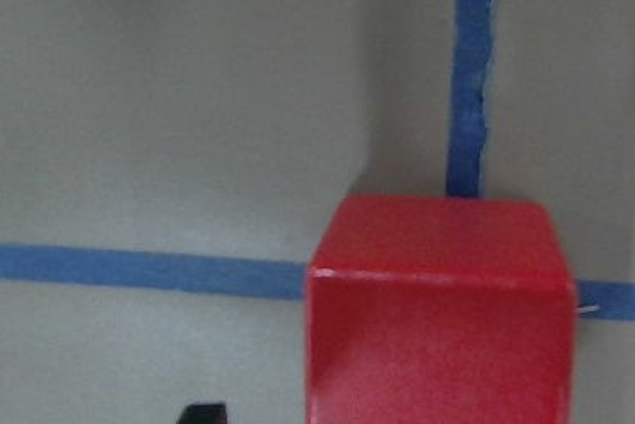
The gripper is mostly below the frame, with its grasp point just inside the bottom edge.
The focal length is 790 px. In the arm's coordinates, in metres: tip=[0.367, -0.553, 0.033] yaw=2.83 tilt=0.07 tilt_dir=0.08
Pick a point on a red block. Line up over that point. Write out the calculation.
Red block: at (442, 300)
Where the gripper would land: (464, 416)
Gap right in the image ≈ -0.003 m
Gap up in the image ≈ 0.028 m
Image right, in the arm's axes = (cos(yaw), sin(yaw)) = (cos(2.83), sin(2.83)) = (-0.952, 0.307)
Image up, in the arm's axes = (-sin(yaw), cos(yaw)) = (-0.307, -0.952)
Move = gap right · image right + gap up · image up = -0.003 · (-0.952, 0.307) + 0.028 · (-0.307, -0.952) = (-0.006, -0.028) m
Target = tip + move = (0.367, -0.553) + (-0.006, -0.028) = (0.361, -0.581) m
Length of the move = √((-0.006)² + (-0.028)²) = 0.029 m
Lined up to begin with (within 0.02 m)? 0.029 ≥ 0.02, so no
